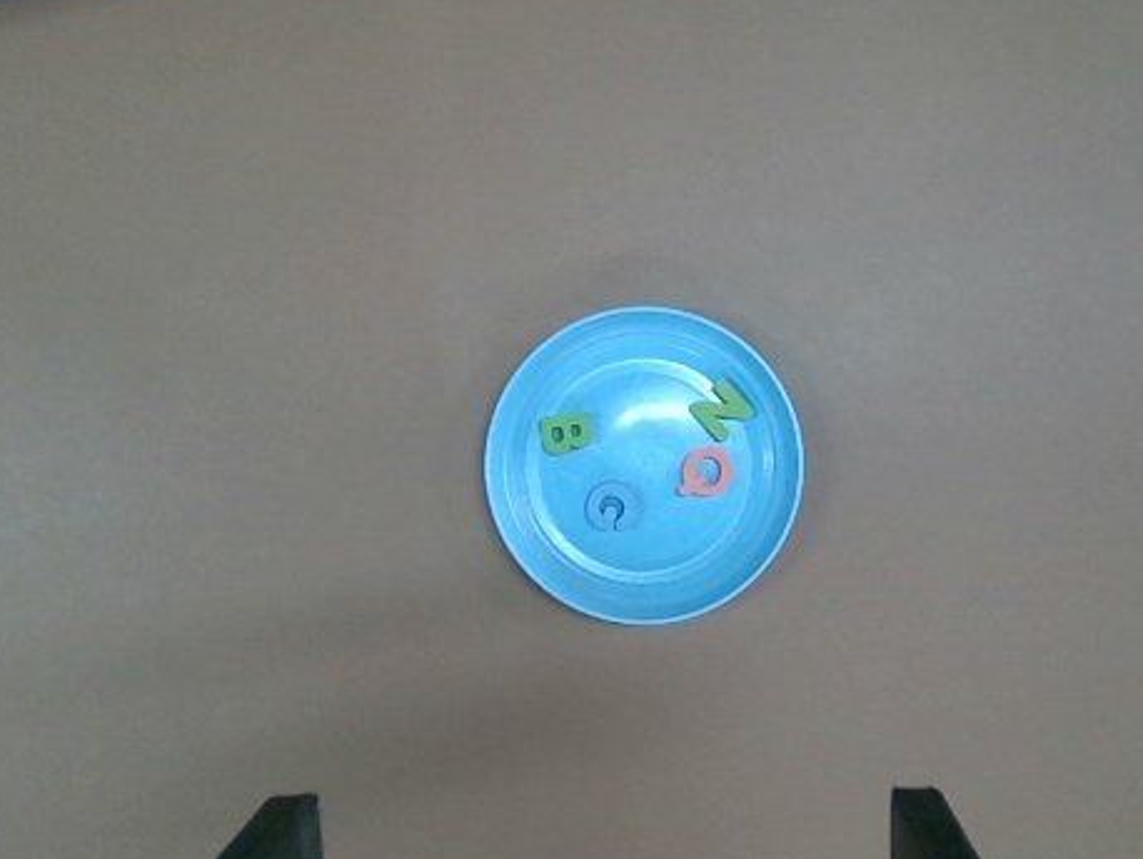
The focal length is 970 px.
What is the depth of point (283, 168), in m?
0.62
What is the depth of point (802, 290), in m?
0.63
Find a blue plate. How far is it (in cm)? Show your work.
Location: (615, 578)
Edges: (485, 465), (804, 465)
Span in pixels = 804 - 485 = 319 px
Physical span: about 19.9 cm
Distance = focal length * physical span / span in pixels = 970 * 19.9 / 319 = 60.5 cm
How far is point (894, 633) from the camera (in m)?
0.63
